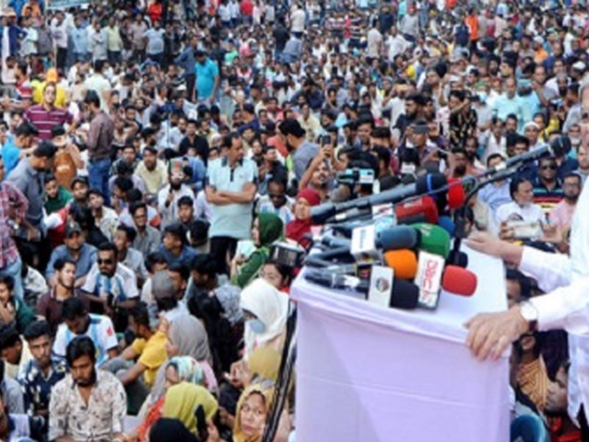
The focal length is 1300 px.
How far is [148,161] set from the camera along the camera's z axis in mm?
12246

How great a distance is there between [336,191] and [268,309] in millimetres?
2098

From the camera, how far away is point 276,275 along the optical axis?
22.6 ft

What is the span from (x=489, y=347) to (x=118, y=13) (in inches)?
1025

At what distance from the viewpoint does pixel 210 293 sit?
8.34 m

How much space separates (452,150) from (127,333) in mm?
4085

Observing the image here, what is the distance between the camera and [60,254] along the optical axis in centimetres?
947

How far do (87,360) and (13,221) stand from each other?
10.3 feet

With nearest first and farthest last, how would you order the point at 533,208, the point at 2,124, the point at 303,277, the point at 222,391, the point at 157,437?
the point at 303,277 → the point at 157,437 → the point at 222,391 → the point at 533,208 → the point at 2,124

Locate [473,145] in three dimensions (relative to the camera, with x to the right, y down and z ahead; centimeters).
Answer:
(169, -71, 1233)

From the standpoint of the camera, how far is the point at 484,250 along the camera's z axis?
10.5ft

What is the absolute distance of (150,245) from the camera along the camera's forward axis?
1024 centimetres

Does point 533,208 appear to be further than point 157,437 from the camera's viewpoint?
Yes

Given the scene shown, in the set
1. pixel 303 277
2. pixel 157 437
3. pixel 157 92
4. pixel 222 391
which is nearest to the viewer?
pixel 303 277

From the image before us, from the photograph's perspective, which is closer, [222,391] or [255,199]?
[222,391]

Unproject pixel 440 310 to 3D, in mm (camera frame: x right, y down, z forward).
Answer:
(327, 201, 2918)

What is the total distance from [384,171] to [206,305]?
2884 mm

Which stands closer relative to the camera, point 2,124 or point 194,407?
point 194,407

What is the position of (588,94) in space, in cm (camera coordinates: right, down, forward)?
(68, -29, 304)

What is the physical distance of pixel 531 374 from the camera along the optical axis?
532 centimetres

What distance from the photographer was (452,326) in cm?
283

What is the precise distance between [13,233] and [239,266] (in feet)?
6.80

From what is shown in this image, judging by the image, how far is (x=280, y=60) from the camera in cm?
2360
